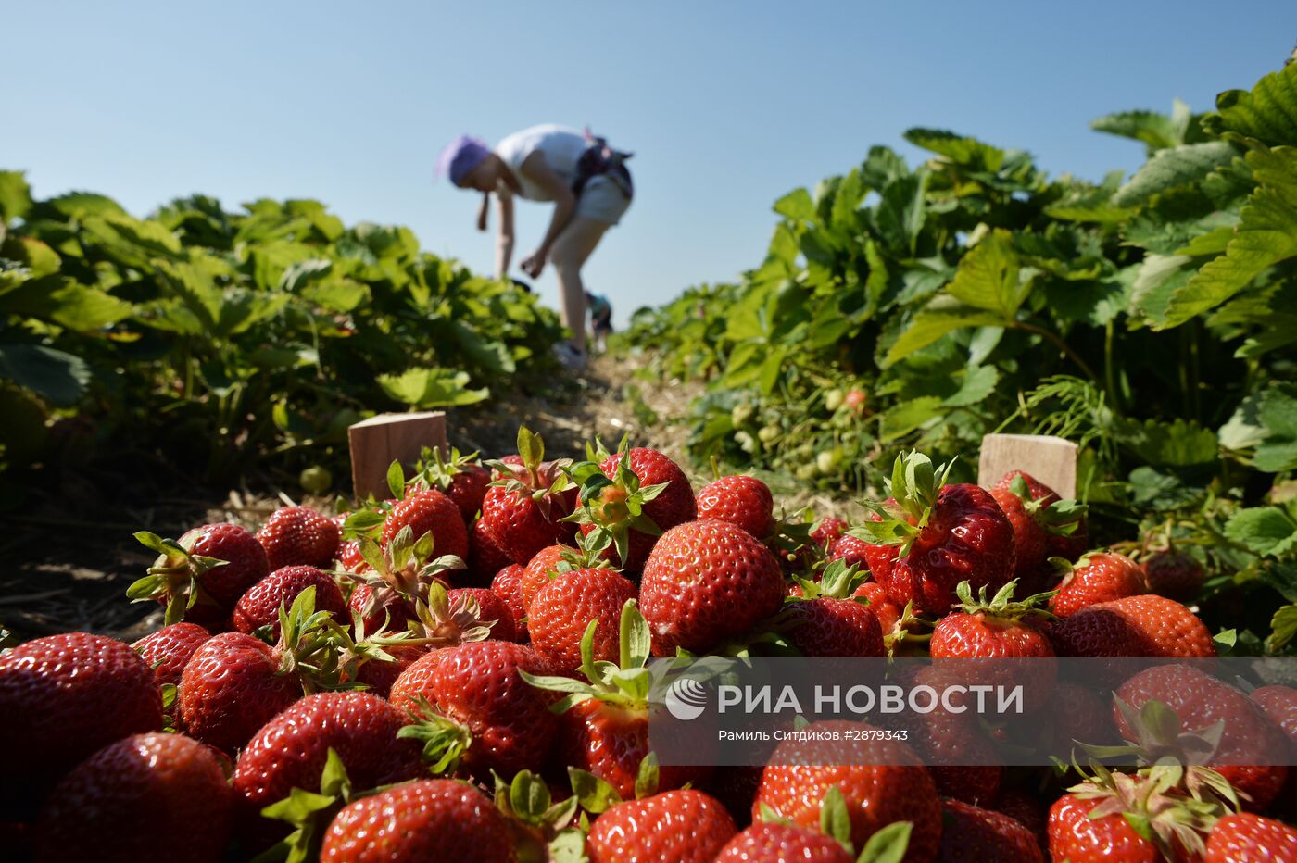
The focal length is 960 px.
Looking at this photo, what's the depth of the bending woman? 4.39 m
